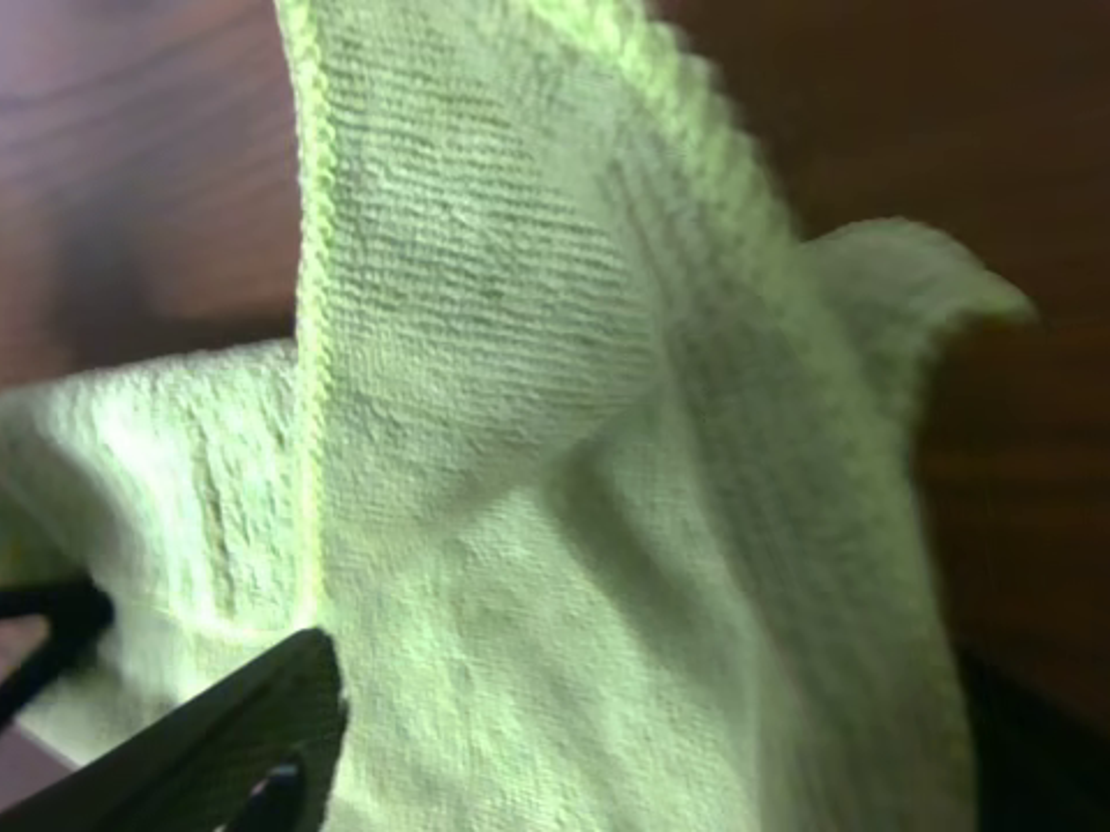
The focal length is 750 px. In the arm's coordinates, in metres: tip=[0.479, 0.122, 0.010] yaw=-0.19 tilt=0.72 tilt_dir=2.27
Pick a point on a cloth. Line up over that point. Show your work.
Cloth: at (553, 481)
Where the gripper would land: (660, 658)
Offset right in the picture: about -0.018 m
Offset up in the picture: about 0.025 m
Picture right, in the arm's axes = (cos(yaw), sin(yaw)) = (cos(-0.19), sin(-0.19)) = (0.982, -0.189)
Picture up, in the arm's axes = (-sin(yaw), cos(yaw)) = (0.189, 0.982)
Move = offset right * picture right + offset up * picture up = -0.018 * (0.982, -0.189) + 0.025 * (0.189, 0.982) = (-0.013, 0.028) m
Goal = tip + move = (0.479, 0.122) + (-0.013, 0.028) = (0.466, 0.150) m
Distance to move = sqrt((-0.013)^2 + 0.028^2) = 0.031 m
Lined up to begin with (within 0.02 m)? 0.031 >= 0.02, so no
